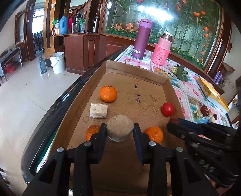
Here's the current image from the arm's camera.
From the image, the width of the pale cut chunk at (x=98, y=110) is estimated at 1 inch.
